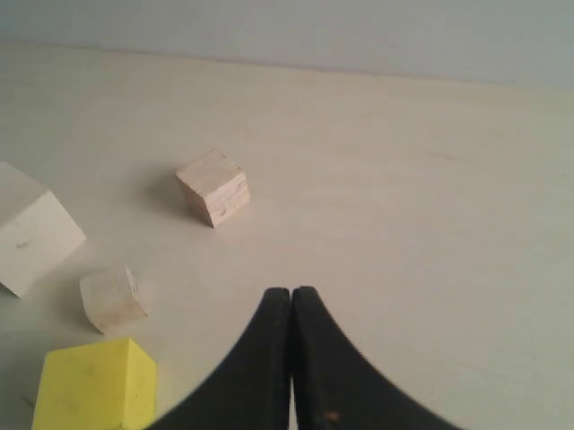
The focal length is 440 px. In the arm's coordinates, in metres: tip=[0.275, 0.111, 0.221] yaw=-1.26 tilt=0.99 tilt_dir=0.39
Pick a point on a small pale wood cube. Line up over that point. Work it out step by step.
Small pale wood cube: pixel (213, 184)
Going straight down, the gripper lands: below the image
Gap right in the image ≈ -0.091 m
Gap up in the image ≈ 0.215 m
Image right, in the arm's axes = (cos(yaw), sin(yaw)) = (cos(-1.26), sin(-1.26)) = (0.306, -0.952)
Image up, in the arm's axes = (-sin(yaw), cos(yaw)) = (0.952, 0.306)
Move = gap right × image right + gap up × image up = -0.091 × (0.306, -0.952) + 0.215 × (0.952, 0.306) = (0.177, 0.152) m
Goal = tip + move = (0.275, 0.111) + (0.177, 0.152) = (0.452, 0.263) m
Distance to move = √(0.177² + 0.152²) = 0.233 m
Already lined up (within 0.02 m)? 0.233 ≥ 0.02, so no
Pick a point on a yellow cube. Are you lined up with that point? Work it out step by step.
Yellow cube: pixel (96, 385)
Going straight down, the gripper lands: below the image
Gap right in the image ≈ -0.147 m
Gap up in the image ≈ 0.030 m
Image right, in the arm's axes = (cos(yaw), sin(yaw)) = (cos(-1.26), sin(-1.26)) = (0.306, -0.952)
Image up, in the arm's axes = (-sin(yaw), cos(yaw)) = (0.952, 0.306)
Move = gap right × image right + gap up × image up = -0.147 × (0.306, -0.952) + 0.030 × (0.952, 0.306) = (-0.016, 0.149) m
Goal = tip + move = (0.275, 0.111) + (-0.016, 0.149) = (0.259, 0.260) m
Distance to move = √((-0.016)² + 0.149²) = 0.150 m
Lined up (within 0.02 m)? 0.150 ≥ 0.02, so no
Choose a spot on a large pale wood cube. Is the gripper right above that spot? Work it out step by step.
Large pale wood cube: pixel (40, 233)
Going straight down, the gripper lands: below the image
Gap right in the image ≈ -0.238 m
Gap up in the image ≈ 0.162 m
Image right, in the arm's axes = (cos(yaw), sin(yaw)) = (cos(-1.26), sin(-1.26)) = (0.306, -0.952)
Image up, in the arm's axes = (-sin(yaw), cos(yaw)) = (0.952, 0.306)
Move = gap right × image right + gap up × image up = -0.238 × (0.306, -0.952) + 0.162 × (0.952, 0.306) = (0.081, 0.276) m
Goal = tip + move = (0.275, 0.111) + (0.081, 0.276) = (0.356, 0.387) m
Distance to move = √(0.081² + 0.276²) = 0.288 m
Lined up (within 0.02 m)? 0.288 ≥ 0.02, so no
